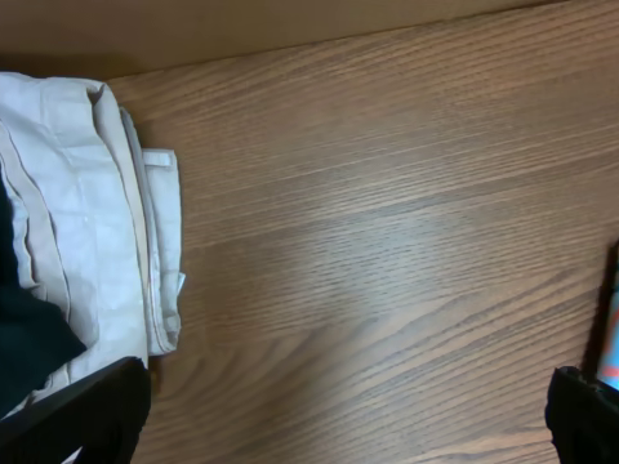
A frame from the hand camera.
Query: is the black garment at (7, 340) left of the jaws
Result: Yes.
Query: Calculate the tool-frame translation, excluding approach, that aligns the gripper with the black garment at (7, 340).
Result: 19.9 cm to the left, 9.0 cm down.
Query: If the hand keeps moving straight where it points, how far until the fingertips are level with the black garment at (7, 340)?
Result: Approx. 11.7 cm.
